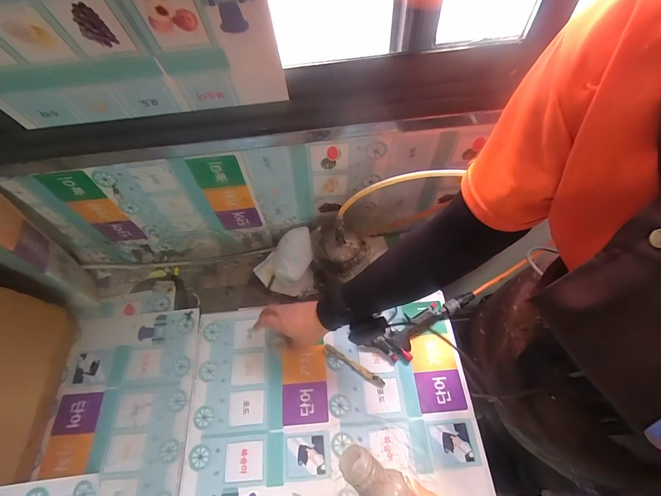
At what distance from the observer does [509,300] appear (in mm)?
543

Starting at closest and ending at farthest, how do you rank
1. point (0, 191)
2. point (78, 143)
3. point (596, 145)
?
point (596, 145), point (78, 143), point (0, 191)

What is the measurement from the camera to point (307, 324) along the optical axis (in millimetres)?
581

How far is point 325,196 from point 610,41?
0.515 meters

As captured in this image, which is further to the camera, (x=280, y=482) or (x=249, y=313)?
(x=249, y=313)

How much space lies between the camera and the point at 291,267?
718 millimetres

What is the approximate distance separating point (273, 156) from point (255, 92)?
12.6 centimetres

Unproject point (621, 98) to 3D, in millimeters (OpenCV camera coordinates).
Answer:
(185, -95, 212)

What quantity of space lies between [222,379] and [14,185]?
0.512 metres

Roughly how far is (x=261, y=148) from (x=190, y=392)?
497 millimetres

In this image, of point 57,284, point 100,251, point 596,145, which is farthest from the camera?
point 100,251

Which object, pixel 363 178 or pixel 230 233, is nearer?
pixel 363 178

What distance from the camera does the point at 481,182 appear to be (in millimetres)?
339

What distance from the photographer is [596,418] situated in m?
0.370

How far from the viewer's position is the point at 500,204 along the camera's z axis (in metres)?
0.324

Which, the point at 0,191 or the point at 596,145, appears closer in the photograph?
the point at 596,145

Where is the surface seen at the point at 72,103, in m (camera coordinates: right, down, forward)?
(-0.357, -0.200, 0.462)

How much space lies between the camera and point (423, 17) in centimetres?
45.2

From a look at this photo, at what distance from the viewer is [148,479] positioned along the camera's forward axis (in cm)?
60.2

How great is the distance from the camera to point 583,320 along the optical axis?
0.260 meters

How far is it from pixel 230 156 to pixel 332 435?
535 millimetres

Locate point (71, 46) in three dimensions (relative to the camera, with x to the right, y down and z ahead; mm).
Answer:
(-301, -234, 387)

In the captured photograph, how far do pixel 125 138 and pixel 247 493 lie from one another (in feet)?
2.055
